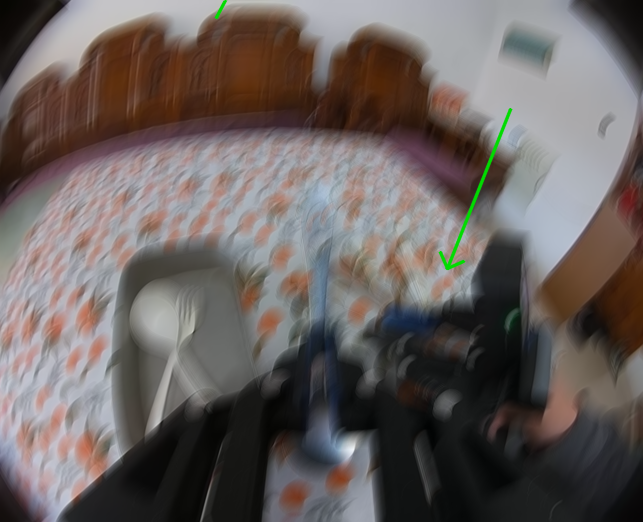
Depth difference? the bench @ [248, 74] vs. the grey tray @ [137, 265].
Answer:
26.9 inches
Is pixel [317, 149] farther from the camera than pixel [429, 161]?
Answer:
no
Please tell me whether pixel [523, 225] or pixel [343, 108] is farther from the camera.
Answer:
pixel [523, 225]
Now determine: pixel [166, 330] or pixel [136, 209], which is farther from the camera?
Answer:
pixel [136, 209]
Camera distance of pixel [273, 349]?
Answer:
9.1 inches
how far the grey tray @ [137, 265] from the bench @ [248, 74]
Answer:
47.5 inches
